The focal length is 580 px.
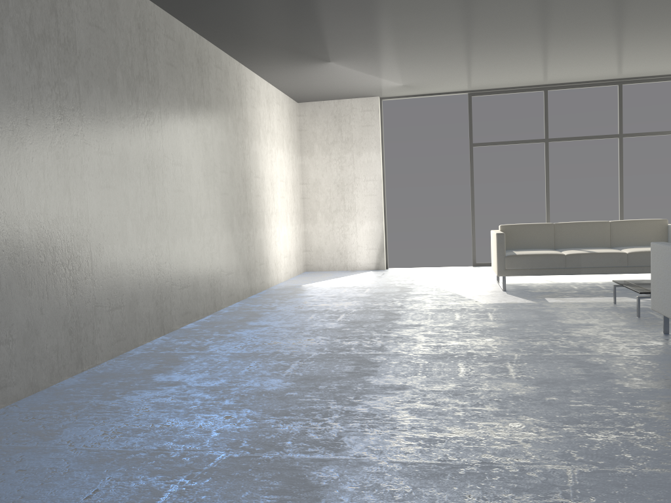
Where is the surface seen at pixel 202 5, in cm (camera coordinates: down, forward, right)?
(-189, 447, -102)

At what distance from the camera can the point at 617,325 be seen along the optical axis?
4.04m

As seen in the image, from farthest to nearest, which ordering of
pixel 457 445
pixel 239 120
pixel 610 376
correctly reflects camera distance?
pixel 239 120
pixel 610 376
pixel 457 445

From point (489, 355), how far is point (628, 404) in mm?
980

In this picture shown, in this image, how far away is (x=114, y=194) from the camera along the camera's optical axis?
3.78 meters

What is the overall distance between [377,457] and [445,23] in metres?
4.23

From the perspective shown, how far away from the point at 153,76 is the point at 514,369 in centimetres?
326

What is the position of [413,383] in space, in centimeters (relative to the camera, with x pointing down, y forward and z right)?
(66, 291, 39)

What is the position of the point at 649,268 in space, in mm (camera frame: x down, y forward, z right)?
(161, 5606, 3031)

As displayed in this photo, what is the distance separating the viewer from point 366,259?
8534mm

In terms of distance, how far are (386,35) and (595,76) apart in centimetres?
370

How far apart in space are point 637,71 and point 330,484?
743 centimetres

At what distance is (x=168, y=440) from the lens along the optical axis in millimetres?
2297

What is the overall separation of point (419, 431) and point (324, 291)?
423 centimetres

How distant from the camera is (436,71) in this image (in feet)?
22.7

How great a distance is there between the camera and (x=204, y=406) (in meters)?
2.69

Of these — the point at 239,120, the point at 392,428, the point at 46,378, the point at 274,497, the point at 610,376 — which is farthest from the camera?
the point at 239,120

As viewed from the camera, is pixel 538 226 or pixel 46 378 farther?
pixel 538 226

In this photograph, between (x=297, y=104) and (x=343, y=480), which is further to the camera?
(x=297, y=104)

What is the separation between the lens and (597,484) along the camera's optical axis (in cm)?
179

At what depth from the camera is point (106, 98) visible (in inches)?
147

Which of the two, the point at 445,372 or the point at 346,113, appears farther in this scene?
the point at 346,113

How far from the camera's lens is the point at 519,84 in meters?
7.89
